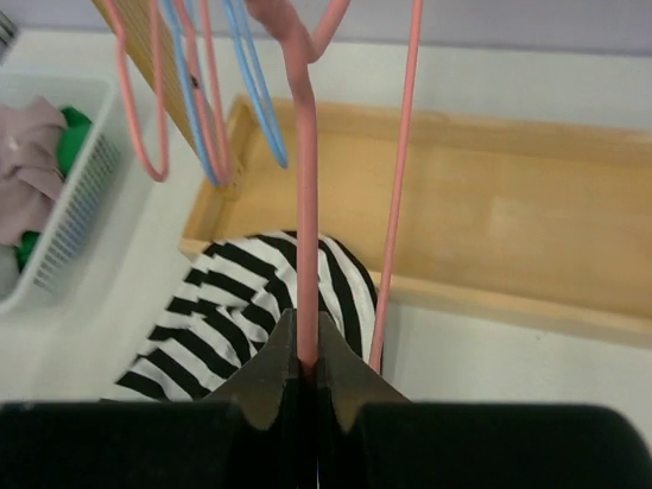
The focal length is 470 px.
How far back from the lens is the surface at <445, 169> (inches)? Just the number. 23.6
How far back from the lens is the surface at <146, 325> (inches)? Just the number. 22.5
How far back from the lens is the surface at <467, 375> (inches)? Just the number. 19.7
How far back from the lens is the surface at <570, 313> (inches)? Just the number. 18.3
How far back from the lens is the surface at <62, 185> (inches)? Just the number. 22.6
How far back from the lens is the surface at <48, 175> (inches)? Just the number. 22.0
